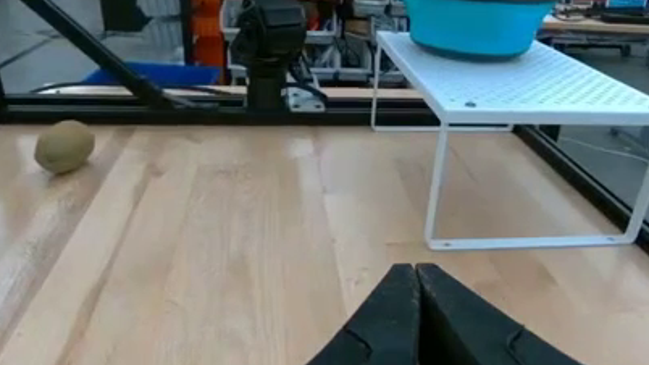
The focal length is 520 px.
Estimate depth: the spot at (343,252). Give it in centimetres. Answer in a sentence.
Relative to the camera, the spot at (343,252) sits at a depth of 47.1 centimetres.

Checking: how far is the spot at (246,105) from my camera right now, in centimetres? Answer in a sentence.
The z-distance from the camera to the spot at (246,105) is 75.7 centimetres.

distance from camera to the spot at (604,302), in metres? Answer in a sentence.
Along the camera's viewing axis, the spot at (604,302) is 0.414 metres out.

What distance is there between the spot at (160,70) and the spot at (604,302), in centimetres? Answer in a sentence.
The spot at (160,70) and the spot at (604,302) sit about 231.7 centimetres from each other.

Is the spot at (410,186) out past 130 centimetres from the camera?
no

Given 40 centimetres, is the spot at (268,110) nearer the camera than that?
no

